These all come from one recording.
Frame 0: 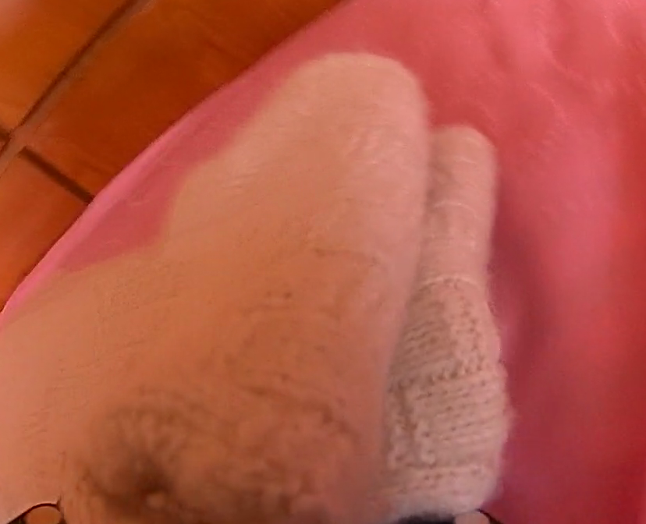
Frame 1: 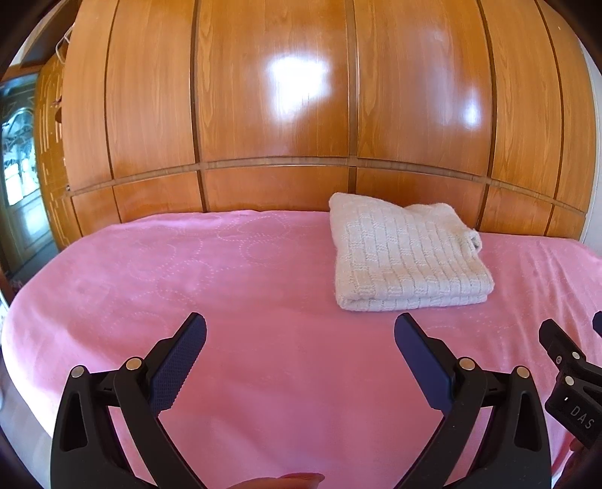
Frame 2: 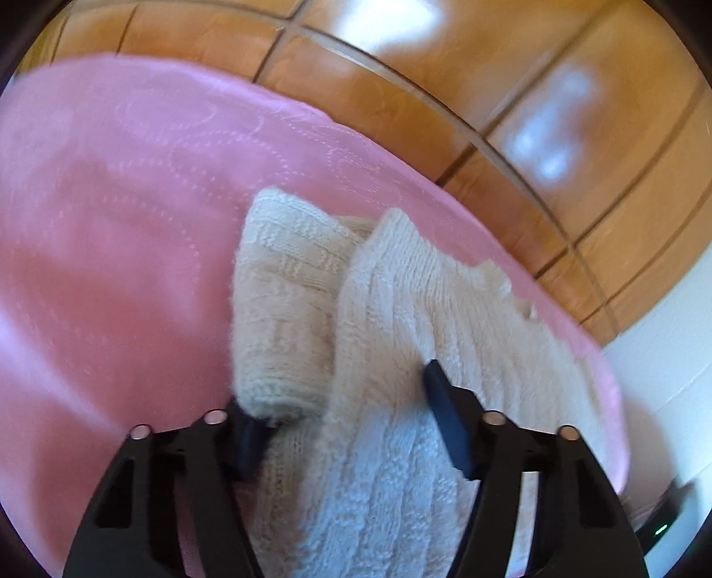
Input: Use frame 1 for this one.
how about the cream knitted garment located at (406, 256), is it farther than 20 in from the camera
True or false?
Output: false
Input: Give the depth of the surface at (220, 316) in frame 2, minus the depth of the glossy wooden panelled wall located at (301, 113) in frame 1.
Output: -13.4 in
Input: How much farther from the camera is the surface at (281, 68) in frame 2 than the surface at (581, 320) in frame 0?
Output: 7.6 in
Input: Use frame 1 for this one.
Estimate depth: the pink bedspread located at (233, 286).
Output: 12.6 in
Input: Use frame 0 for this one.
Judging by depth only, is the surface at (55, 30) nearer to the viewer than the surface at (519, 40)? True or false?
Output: false
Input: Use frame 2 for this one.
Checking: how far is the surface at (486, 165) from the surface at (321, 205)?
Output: 15.8 in
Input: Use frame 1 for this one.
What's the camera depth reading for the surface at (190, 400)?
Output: 6.7 in
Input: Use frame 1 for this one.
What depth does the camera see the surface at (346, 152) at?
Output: 19.2 in
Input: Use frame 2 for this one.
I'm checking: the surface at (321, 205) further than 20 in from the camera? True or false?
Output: false
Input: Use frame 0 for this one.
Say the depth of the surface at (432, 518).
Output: 3.3 in
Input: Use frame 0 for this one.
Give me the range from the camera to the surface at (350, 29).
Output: 14.8 in
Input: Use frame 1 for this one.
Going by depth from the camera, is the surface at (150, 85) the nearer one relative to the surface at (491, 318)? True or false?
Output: false
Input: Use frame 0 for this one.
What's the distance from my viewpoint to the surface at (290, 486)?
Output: 2.8 in
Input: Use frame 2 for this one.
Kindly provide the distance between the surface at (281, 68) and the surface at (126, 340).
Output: 18.5 in
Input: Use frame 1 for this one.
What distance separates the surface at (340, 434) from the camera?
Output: 5.7 in
